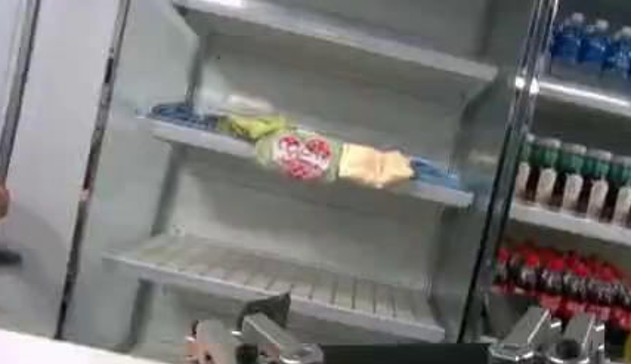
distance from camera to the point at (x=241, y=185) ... 1.65 m
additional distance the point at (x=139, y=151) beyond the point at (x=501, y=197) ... 0.32 m
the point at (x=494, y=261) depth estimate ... 1.12 m
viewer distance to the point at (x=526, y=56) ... 1.10 m
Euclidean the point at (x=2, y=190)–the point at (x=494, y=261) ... 1.60 m
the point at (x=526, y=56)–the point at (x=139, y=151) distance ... 1.05 m
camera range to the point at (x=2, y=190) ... 1.76 m
